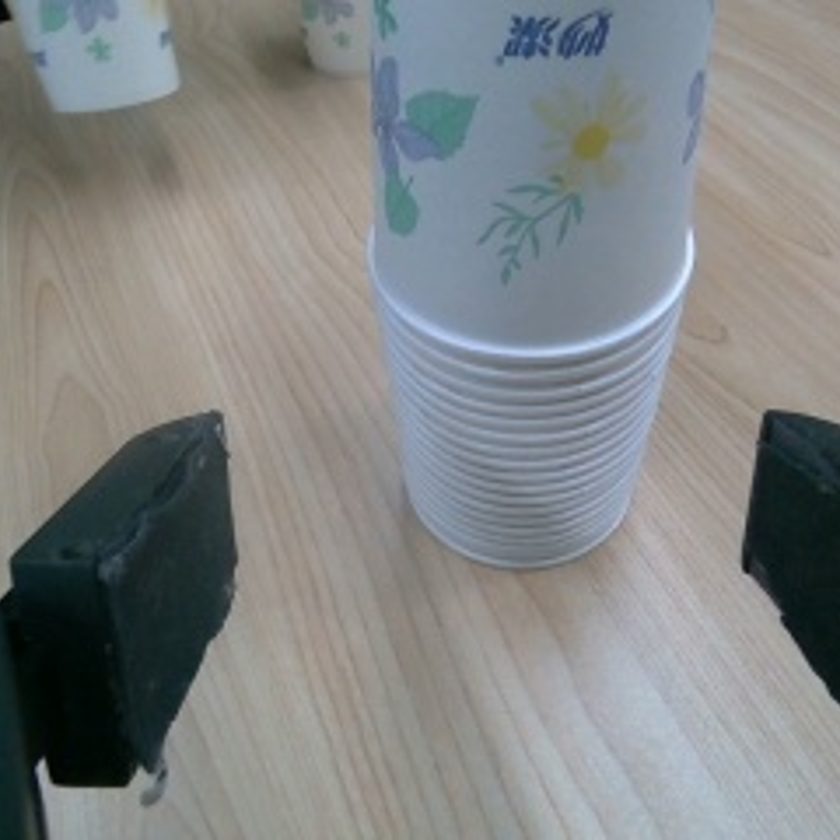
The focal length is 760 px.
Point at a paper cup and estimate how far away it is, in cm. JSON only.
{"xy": [99, 43], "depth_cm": 28.8}
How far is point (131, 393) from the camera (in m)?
0.28
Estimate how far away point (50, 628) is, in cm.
6.6
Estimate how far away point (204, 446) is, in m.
0.09
